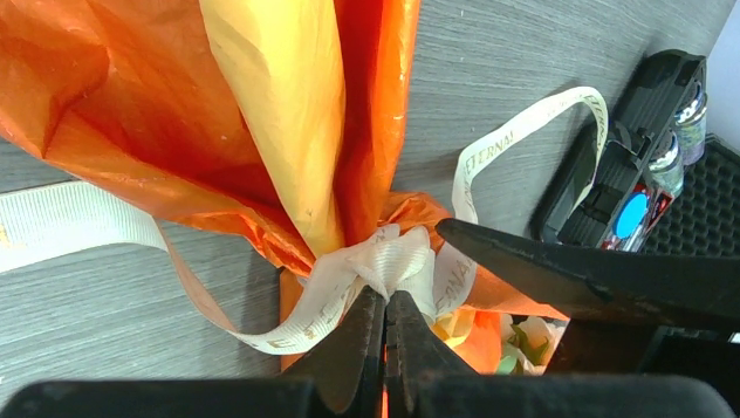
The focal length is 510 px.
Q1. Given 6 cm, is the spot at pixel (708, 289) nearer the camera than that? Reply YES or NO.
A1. NO

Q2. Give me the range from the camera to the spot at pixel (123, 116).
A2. 15.7 cm

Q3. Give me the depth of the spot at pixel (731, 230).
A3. 66.7 cm

